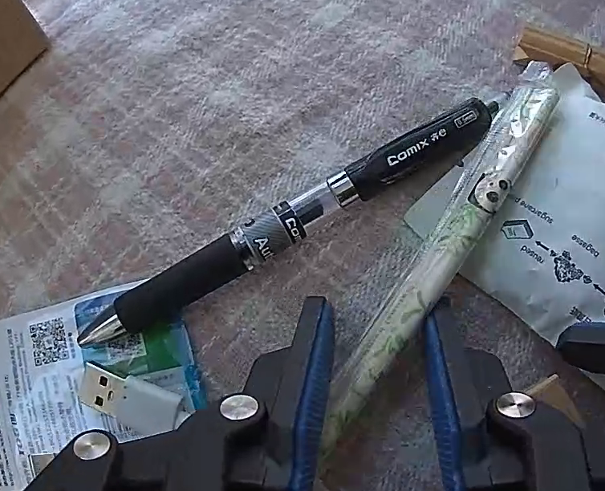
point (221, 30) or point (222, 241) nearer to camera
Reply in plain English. Of point (221, 30) and point (222, 241), nearest the camera position is point (222, 241).
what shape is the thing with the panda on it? long, thin and straight
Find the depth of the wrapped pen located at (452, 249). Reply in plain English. Along the camera's viewing axis, the wrapped pen located at (452, 249) is 11.5 cm out.
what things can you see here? a black comix pen, a plastic-wrapped stick with a panda on it, a white usb plug, some printed packets and part of a cardboard box, all on a patterned cloth.
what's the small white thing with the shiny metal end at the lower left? a usb plug
